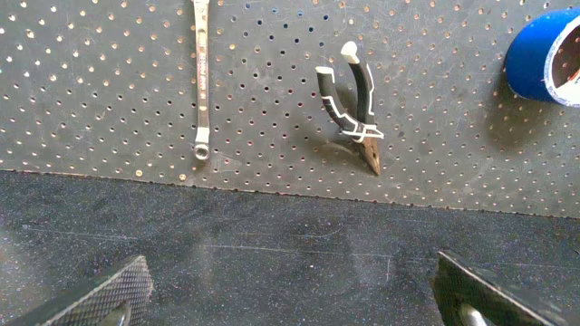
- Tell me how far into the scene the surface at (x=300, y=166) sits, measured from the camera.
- 360 mm.
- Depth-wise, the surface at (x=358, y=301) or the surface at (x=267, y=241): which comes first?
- The surface at (x=358, y=301).
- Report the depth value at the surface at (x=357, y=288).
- 270 mm.
